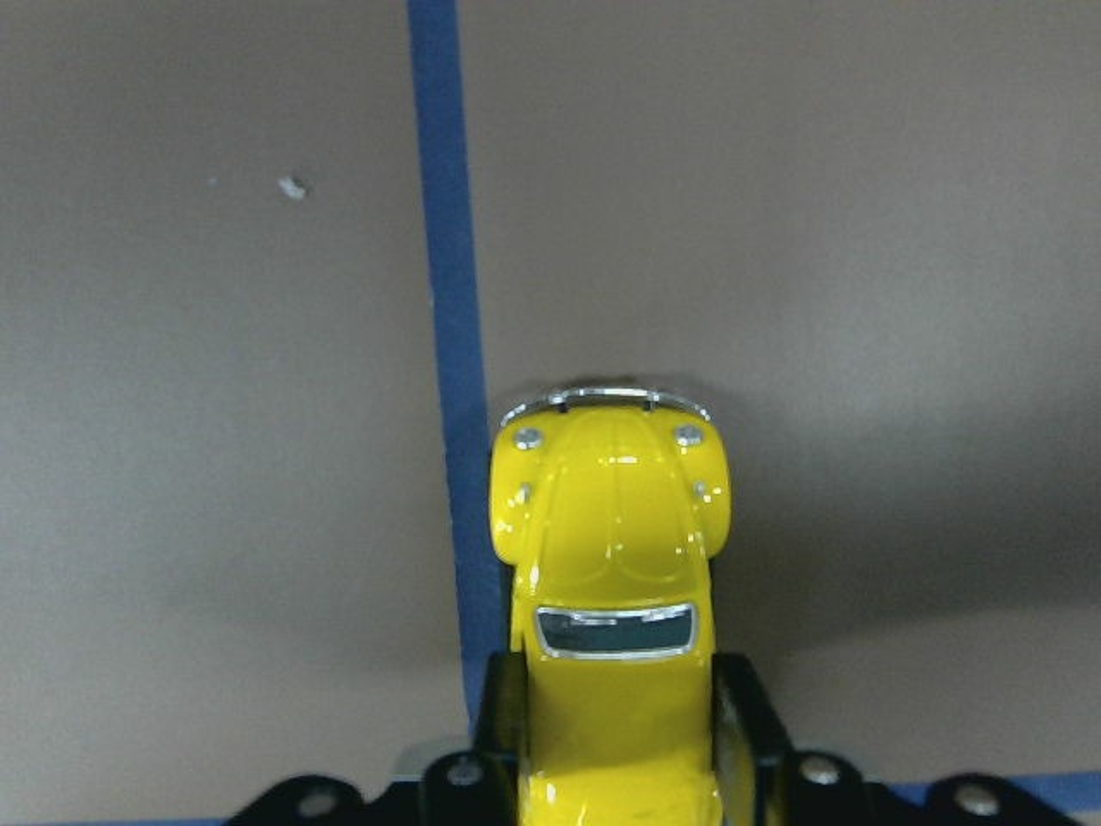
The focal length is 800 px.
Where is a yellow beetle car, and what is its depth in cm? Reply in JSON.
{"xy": [609, 486], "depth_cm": 15.2}
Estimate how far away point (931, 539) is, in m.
0.18
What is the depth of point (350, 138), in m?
0.17
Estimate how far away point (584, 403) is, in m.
0.17
